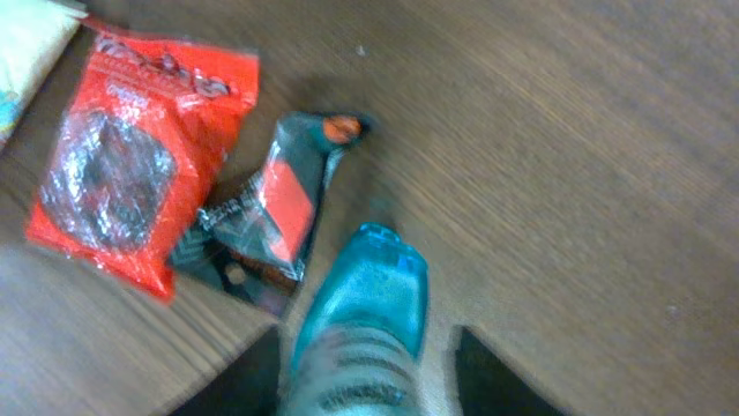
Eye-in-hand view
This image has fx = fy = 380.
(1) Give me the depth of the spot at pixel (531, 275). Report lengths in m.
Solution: 0.242 m
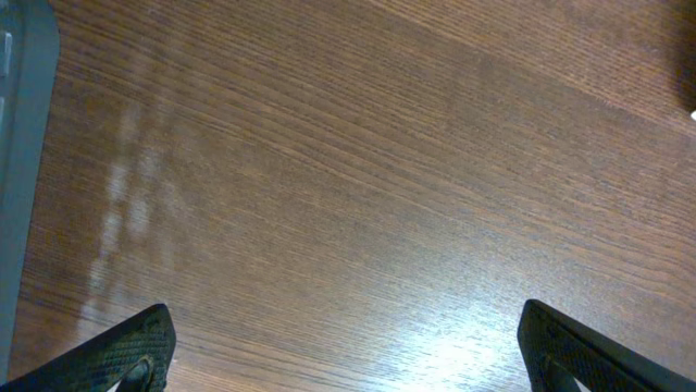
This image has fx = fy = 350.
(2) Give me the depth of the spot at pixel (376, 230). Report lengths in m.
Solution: 0.242 m
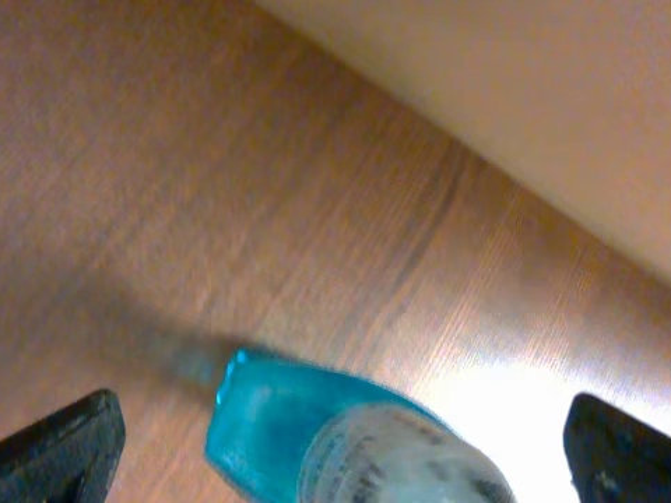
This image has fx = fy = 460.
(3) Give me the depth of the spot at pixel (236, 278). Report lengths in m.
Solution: 0.240 m
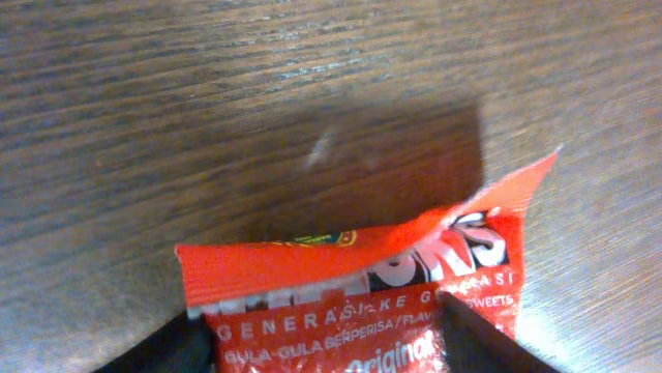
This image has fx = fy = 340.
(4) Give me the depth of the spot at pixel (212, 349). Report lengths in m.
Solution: 0.078 m
